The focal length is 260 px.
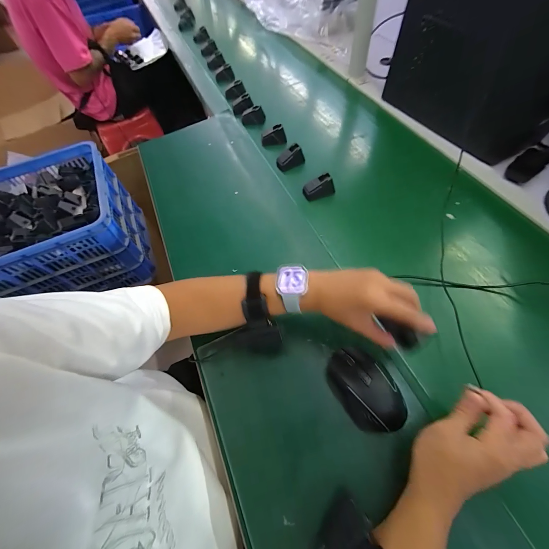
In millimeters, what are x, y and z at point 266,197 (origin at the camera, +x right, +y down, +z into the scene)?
(-22, -198, 667)

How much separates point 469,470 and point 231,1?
2.070m

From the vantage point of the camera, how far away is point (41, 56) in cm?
104.7

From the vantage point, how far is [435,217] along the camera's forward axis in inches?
22.85

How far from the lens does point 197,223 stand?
2.212 feet

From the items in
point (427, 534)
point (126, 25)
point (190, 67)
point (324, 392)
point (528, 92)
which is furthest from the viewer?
point (126, 25)

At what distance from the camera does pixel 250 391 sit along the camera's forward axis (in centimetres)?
59.7

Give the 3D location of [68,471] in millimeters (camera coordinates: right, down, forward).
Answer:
(-177, 170, 221)

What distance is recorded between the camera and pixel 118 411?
0.302 m

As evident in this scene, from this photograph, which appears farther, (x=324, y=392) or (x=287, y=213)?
(x=287, y=213)

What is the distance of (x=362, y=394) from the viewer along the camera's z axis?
0.341 meters

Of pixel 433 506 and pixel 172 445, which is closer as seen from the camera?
pixel 433 506

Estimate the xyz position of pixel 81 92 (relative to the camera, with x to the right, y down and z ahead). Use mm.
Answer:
(-873, -825, 1165)

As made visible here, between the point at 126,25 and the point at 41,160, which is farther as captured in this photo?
the point at 126,25

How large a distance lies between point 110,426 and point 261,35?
5.138ft

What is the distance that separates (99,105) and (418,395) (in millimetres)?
1673

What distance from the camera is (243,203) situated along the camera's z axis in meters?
0.671

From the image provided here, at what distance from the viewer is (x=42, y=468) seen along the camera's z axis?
20.3 centimetres

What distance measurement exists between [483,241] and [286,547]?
62.0 cm

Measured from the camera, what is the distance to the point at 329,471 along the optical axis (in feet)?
1.389

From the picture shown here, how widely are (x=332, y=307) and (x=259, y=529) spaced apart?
336 mm

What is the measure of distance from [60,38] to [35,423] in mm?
1412

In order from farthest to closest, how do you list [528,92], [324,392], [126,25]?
[126,25] > [528,92] > [324,392]
